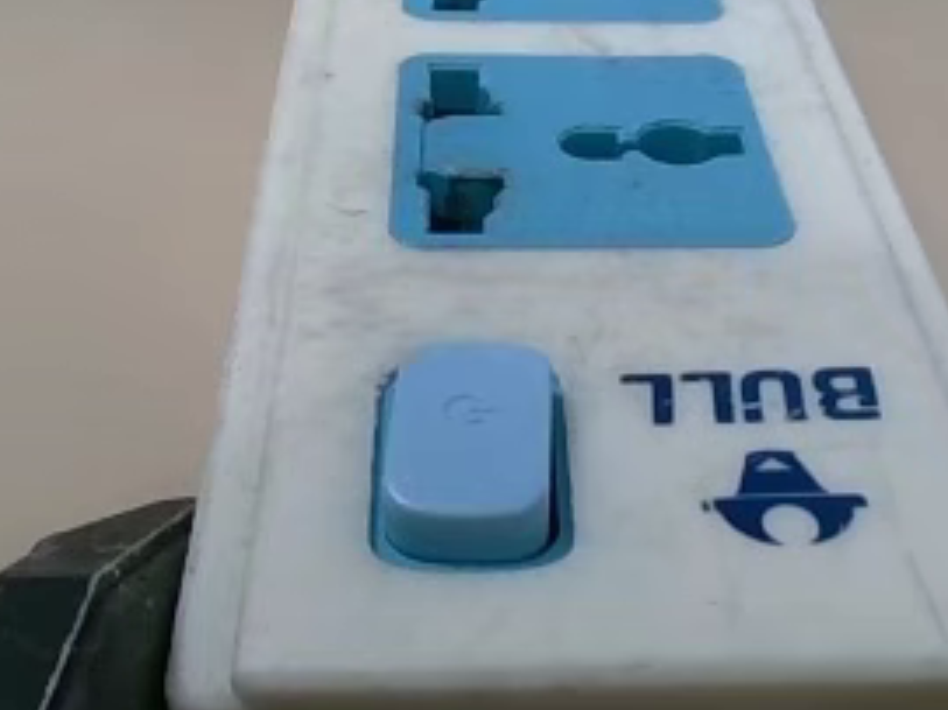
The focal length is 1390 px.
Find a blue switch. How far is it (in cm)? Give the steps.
Location: (470, 410)
Opposite edges: (379, 454), (554, 454)
Size in the image = 554 − 379 = 175 px
Real size ≈ 1.0 cm
Depth = focal length × real size ÷ size in the image = 1390 × 1.0 ÷ 175 = 7.9 cm
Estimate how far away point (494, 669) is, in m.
0.075
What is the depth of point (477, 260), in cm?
10.4
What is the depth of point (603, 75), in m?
0.127
